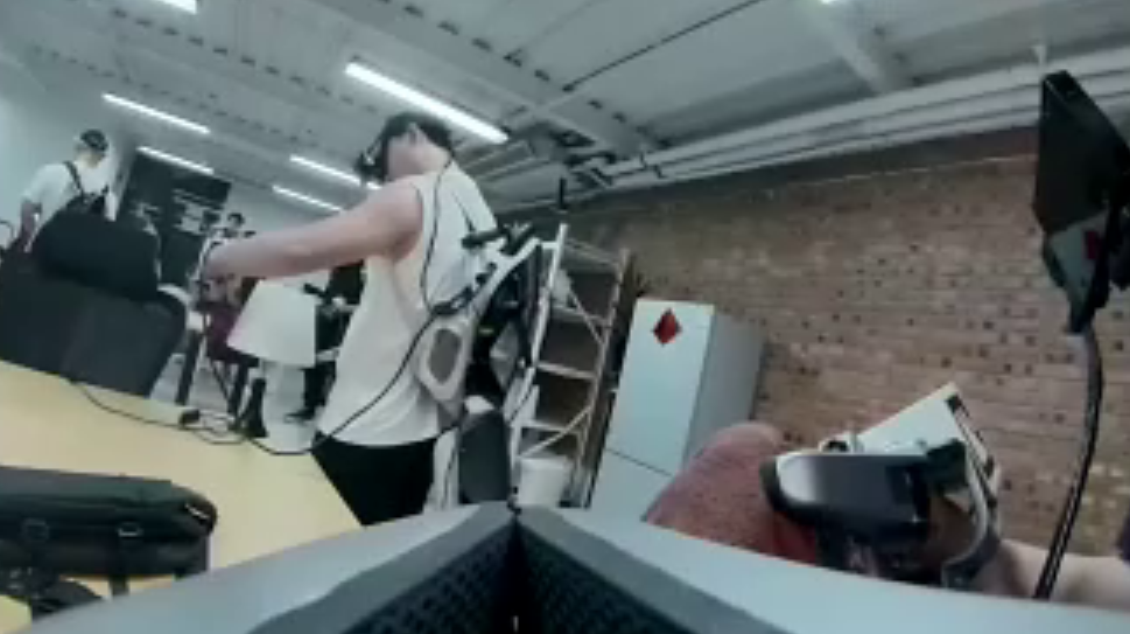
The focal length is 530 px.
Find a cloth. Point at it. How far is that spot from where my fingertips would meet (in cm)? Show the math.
Where the fingertips would meet: at (542, 497), depth: about 11.0 cm
Cloth: at (379, 404), depth: about 115.3 cm
Ahead = object depth - fingertip depth = 115.3 - 11.0 = 104.3 cm
Right of the fingertips: about -29.5 cm
Down from the fingertips: about 28.7 cm
Total distance = sqrt(ahead^2 + right^2 + down^2) = sqrt(104.3^2 + (-29.5)^2 + 28.7^2) = 112.1 cm
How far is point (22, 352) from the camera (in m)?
1.05
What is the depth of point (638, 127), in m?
4.03
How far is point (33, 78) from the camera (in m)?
4.54
